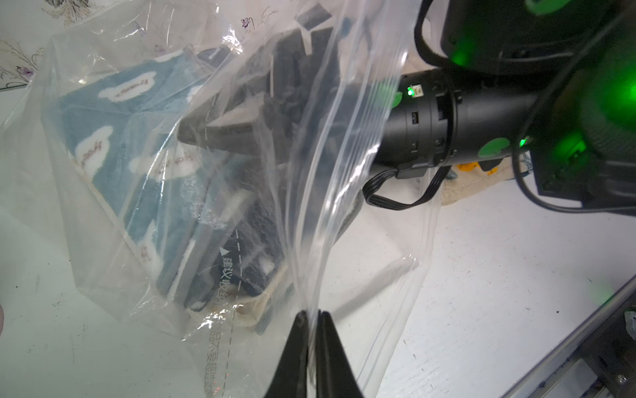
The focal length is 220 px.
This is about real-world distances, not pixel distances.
The straight-line distance between the spot at pixel (363, 282) and the spot at pixel (291, 339) is 237 mm.
The depth at the spot at pixel (363, 282) is 294 mm.
Going straight from the spot at pixel (545, 242) to the spot at pixel (151, 338) covers 553 mm.
The segment joining the spot at pixel (477, 40) and the spot at pixel (466, 196) has a length of 330 mm.
The z-distance from the camera to the spot at pixel (466, 196) is 372 mm.
